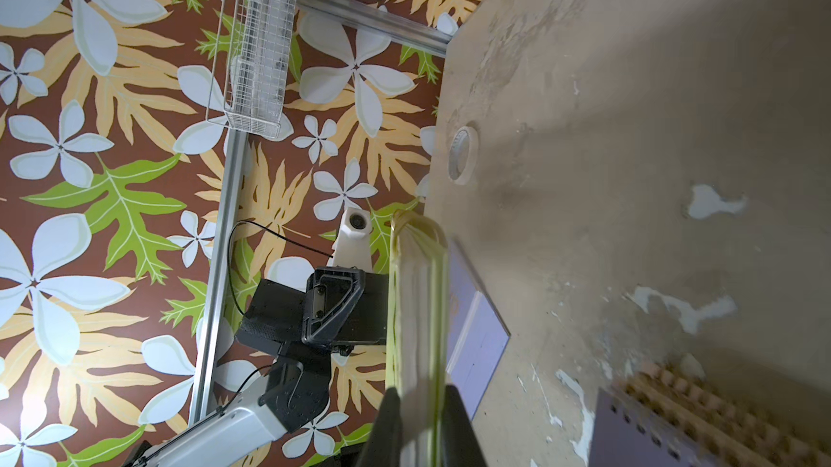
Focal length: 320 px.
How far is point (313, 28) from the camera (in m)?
0.706
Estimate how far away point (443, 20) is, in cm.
71.2
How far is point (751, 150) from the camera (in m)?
0.188
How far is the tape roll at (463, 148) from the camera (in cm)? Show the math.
Actual size ≈ 9.2 cm
Edges: (459, 184), (466, 126)
Size in the image = sqrt((466 - 459)^2 + (184 - 126)^2) = 58 px
Depth = focal length * actual size / size in the image = 320 * 9.2 / 58 = 50.8 cm
